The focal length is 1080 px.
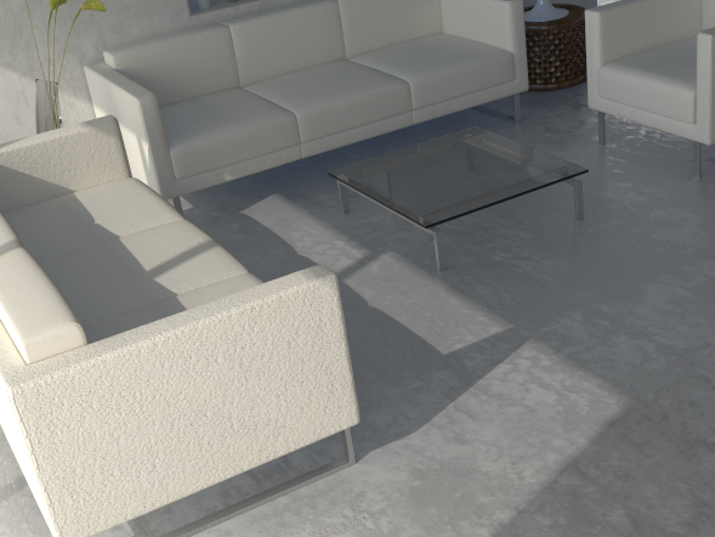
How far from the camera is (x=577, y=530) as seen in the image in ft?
8.28

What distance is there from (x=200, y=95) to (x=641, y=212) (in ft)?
6.97

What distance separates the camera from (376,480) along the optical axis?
281cm

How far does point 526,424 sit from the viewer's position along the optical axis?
2.95m

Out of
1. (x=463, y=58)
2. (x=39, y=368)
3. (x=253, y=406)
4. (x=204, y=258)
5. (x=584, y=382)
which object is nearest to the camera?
(x=39, y=368)

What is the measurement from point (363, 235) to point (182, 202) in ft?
3.36

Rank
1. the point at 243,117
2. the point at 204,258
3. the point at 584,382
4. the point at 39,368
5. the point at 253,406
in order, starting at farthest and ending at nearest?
the point at 243,117, the point at 204,258, the point at 584,382, the point at 253,406, the point at 39,368

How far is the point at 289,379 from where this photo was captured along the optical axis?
2639mm

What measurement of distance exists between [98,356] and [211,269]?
0.90 metres

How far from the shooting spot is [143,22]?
5054 millimetres

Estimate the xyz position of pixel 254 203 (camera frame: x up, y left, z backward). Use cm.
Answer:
(28, 45, -475)

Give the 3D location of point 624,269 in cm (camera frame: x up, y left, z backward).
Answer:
(0, -93, -371)

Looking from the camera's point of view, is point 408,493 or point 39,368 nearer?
point 39,368

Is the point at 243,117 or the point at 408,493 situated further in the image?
the point at 243,117

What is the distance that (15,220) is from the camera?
12.6 ft

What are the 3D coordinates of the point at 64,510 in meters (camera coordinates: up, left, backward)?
(-0.55, 0.67, -2.46)

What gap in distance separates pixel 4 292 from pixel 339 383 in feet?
2.76

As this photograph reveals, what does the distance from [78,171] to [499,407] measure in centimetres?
193

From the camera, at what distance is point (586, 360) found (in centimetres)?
320

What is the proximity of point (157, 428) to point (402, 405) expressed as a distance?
0.86 metres

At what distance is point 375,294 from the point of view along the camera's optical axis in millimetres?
3791

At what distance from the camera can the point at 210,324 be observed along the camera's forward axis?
8.16 feet

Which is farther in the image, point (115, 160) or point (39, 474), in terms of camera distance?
point (115, 160)
